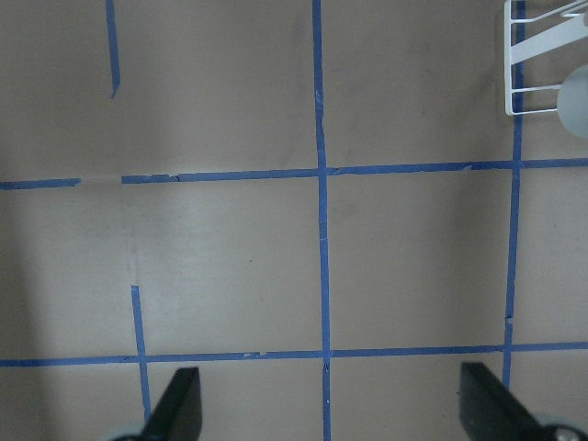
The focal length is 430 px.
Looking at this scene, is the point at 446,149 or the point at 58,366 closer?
the point at 446,149

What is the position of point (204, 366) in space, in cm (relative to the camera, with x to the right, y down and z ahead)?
(-12.1, 19.3, 56.7)

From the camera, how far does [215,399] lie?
0.574 meters

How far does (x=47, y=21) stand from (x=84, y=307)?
0.355 meters

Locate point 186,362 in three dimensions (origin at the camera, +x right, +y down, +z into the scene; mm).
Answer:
(-144, 188, 567)

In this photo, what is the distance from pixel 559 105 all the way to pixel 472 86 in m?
0.103

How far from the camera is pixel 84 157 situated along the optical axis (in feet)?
1.736

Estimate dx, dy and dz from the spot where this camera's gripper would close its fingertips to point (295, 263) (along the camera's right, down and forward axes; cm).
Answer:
(-1.2, -0.3, 38.5)

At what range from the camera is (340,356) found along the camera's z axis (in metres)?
0.562

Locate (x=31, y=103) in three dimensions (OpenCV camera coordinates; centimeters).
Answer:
(-32.3, -14.3, 52.0)

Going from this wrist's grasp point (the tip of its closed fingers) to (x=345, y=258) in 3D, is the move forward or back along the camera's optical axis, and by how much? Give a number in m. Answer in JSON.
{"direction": "forward", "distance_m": 0.382}

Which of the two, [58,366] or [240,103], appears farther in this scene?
[58,366]

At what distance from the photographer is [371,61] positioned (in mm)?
506

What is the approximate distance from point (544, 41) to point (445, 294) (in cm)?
30.5

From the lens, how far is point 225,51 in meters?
0.507

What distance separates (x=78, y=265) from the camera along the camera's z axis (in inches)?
21.65

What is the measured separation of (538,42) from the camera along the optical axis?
0.433 metres

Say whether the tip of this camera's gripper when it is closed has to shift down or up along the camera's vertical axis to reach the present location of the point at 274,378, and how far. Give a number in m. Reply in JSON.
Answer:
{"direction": "down", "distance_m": 0.152}

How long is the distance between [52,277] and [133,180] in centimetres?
16.8

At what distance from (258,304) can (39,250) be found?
11.39 inches

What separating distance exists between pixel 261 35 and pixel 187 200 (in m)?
0.218

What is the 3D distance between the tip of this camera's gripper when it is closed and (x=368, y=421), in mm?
473

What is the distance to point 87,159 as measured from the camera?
1.737 ft

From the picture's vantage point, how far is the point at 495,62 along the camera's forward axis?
504 mm
